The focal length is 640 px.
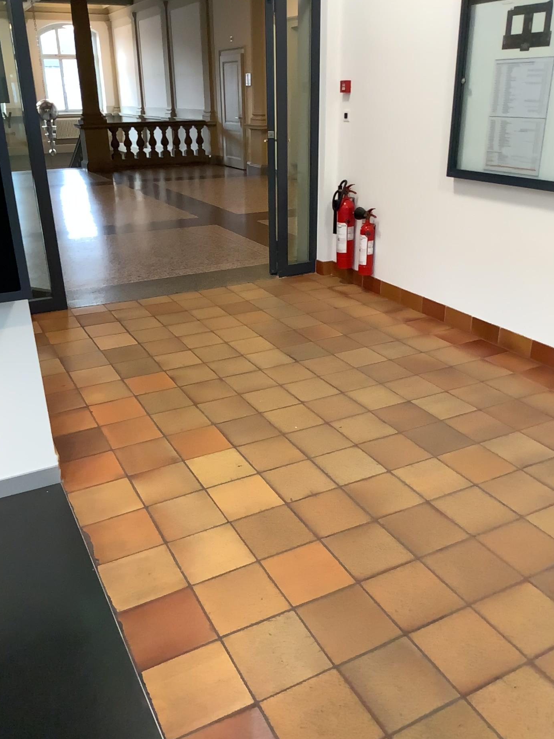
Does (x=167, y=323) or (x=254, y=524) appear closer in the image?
(x=254, y=524)

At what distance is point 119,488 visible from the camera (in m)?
2.63

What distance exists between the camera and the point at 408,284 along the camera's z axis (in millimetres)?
4789

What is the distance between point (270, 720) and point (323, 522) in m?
0.86

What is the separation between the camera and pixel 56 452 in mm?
2898

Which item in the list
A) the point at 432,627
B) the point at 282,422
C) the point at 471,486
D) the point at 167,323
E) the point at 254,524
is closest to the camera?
the point at 432,627

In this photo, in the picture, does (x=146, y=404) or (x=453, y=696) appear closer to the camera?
(x=453, y=696)

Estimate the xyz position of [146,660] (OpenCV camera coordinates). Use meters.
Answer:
(-0.37, 0.83, 1.84)

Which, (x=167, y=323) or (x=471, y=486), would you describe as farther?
(x=167, y=323)

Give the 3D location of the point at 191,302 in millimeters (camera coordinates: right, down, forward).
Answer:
(-647, -510, 4853)

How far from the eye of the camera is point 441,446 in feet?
9.65

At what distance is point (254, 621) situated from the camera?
6.46 feet

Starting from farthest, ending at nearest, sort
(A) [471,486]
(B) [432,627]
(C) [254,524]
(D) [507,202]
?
(D) [507,202] → (A) [471,486] → (C) [254,524] → (B) [432,627]

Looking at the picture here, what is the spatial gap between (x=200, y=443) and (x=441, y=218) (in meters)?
2.42

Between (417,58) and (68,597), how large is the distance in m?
3.86

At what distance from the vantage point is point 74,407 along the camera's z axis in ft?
10.8

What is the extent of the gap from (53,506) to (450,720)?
1.61 m

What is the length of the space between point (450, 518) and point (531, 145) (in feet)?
7.36

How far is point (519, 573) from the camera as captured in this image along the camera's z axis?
7.07 ft

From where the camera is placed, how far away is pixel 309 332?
4299 mm

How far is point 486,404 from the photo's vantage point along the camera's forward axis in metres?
3.32

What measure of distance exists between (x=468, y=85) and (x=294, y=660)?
3.44m

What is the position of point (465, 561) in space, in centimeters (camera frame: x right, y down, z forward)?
(65, 66, 222)
